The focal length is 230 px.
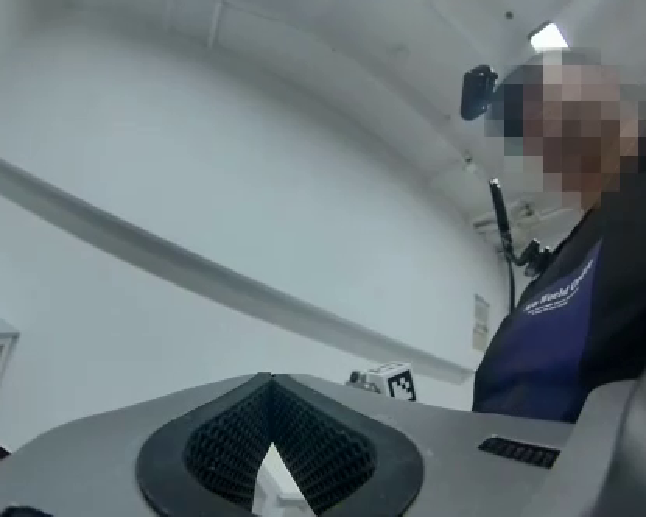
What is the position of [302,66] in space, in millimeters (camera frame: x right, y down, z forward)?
(-96, -1639, 1682)

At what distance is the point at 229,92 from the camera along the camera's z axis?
1445 mm

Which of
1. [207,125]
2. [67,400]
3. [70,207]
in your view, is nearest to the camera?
[67,400]

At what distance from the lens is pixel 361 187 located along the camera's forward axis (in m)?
1.886

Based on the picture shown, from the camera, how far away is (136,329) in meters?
0.942

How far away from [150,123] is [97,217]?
67.1 centimetres

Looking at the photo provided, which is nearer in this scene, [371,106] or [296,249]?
[296,249]

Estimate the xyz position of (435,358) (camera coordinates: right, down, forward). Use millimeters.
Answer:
(1008, 866, 1969)

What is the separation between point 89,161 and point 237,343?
1.366m

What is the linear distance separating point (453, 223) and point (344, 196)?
1.592 m

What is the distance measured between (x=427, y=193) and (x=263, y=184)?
181.7 centimetres

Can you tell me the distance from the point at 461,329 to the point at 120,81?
3.586 metres

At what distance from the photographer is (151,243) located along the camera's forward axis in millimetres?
1092

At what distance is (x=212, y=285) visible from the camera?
123.7cm

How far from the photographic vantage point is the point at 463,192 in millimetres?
2536

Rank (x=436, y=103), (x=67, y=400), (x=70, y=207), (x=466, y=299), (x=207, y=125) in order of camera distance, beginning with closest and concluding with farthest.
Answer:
(x=67, y=400)
(x=70, y=207)
(x=207, y=125)
(x=436, y=103)
(x=466, y=299)

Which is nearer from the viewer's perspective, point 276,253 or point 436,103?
point 276,253

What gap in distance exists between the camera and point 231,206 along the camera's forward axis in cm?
124.7

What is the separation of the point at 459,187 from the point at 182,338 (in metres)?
2.945

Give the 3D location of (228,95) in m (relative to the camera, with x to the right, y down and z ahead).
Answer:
(-0.647, -1.220, 1.430)

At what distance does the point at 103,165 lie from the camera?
87.8 centimetres

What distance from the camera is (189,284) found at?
1.163m
